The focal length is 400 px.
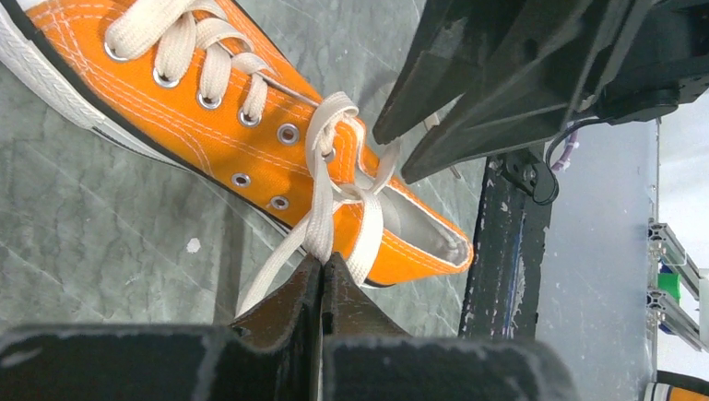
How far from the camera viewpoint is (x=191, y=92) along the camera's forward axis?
15.2cm

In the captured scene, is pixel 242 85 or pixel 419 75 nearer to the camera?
pixel 242 85

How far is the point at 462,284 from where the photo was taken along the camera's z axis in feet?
1.079

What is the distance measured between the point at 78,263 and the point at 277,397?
149 mm

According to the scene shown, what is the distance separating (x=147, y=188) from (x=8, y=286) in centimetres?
6.2

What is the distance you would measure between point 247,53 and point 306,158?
0.050 meters

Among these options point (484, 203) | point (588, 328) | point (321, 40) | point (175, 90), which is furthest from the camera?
point (588, 328)

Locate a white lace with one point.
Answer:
[319, 222]

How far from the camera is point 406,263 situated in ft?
0.661

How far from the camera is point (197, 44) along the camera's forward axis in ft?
0.491

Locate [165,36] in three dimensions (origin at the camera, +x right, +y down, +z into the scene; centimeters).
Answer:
(-6.7, -5.9, 14.0)

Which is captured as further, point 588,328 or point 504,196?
point 588,328

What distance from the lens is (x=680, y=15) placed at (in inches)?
12.08

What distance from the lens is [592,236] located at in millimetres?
522

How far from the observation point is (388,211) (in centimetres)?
20.1

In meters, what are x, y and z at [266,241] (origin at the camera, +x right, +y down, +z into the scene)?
(-0.048, 0.022, 0.215)

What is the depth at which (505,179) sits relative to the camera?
0.387 m

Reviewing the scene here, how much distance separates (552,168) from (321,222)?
1.340ft
